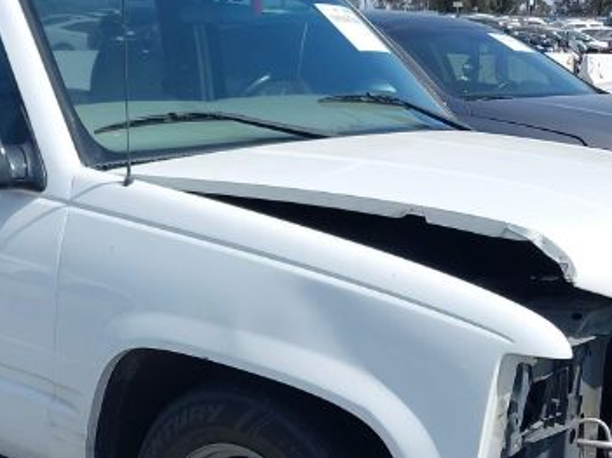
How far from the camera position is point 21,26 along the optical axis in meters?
3.90

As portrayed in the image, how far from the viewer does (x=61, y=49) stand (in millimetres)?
3908

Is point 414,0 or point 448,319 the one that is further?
point 414,0

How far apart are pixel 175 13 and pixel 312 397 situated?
1.66 metres

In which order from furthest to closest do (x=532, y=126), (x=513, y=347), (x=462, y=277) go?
(x=532, y=126) → (x=462, y=277) → (x=513, y=347)

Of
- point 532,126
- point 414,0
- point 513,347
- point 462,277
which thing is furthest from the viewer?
point 414,0

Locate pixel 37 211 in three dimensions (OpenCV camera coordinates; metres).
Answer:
(-0.79, -0.05, 3.66)

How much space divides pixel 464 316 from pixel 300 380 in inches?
17.5

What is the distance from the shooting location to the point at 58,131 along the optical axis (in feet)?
12.2

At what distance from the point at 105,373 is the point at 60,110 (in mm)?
829

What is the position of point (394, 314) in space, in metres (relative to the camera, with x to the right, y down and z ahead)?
(0.20, 0.20, 2.95)

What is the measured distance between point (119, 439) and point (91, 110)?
39.7 inches

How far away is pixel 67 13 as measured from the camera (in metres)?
4.02

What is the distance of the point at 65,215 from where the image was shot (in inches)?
141

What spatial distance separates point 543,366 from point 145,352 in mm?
1108

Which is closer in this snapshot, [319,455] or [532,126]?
[319,455]

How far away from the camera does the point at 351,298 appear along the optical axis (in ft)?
9.92

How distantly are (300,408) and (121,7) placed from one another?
63.8 inches

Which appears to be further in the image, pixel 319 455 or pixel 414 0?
pixel 414 0

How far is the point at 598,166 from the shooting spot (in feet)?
13.4

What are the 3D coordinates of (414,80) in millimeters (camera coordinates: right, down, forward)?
(411, -572, 5043)

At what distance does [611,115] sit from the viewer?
848 centimetres

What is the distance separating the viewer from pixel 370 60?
487 centimetres
